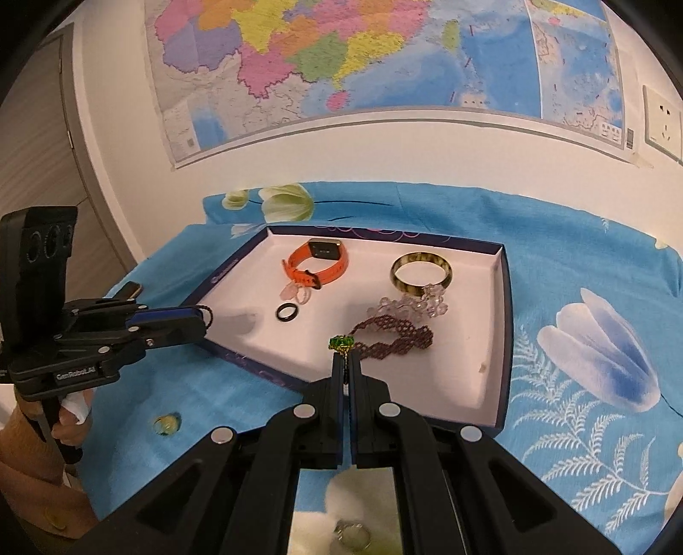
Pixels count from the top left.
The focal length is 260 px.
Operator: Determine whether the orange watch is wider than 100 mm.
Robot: no
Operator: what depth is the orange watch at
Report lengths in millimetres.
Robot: 293 mm
